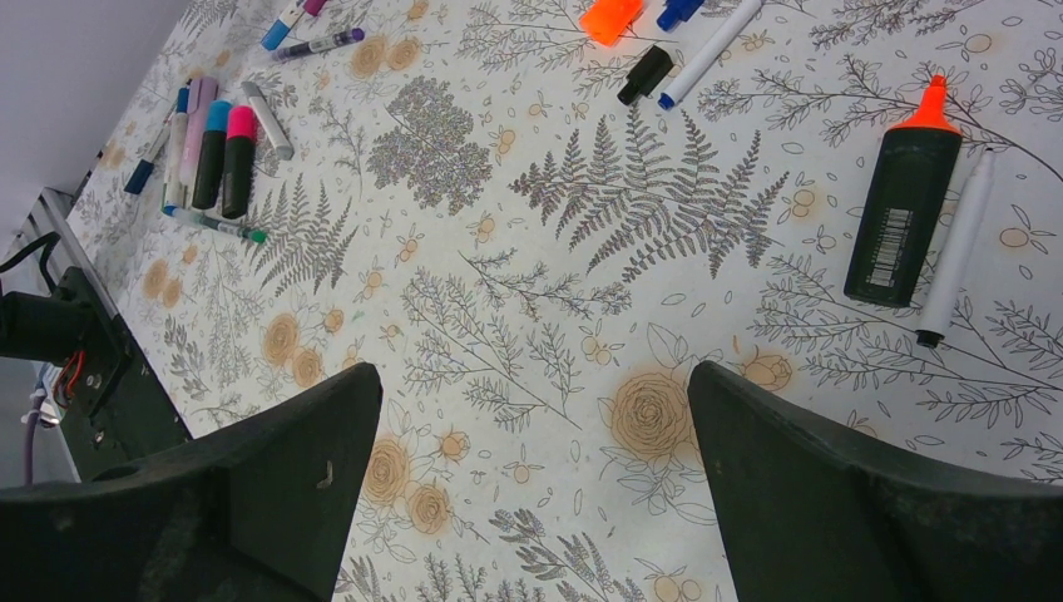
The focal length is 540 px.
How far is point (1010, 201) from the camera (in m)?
0.214
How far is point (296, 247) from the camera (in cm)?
42.6
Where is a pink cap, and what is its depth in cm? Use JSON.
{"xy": [241, 116], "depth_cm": 48.9}
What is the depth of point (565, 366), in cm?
29.0
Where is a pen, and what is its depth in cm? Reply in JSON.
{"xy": [950, 269], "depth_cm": 21.2}
